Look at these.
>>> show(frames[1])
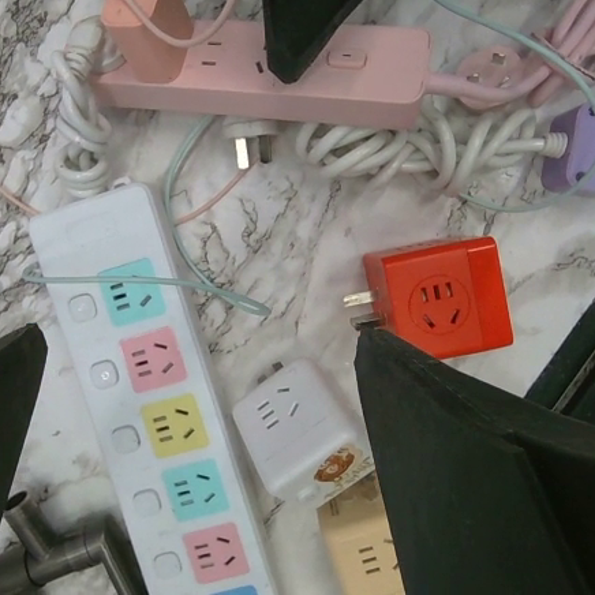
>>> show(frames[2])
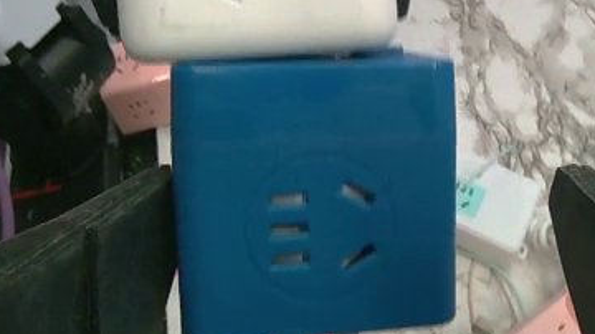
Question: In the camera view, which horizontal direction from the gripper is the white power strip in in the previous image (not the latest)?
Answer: left

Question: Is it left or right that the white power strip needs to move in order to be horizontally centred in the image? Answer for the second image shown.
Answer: left

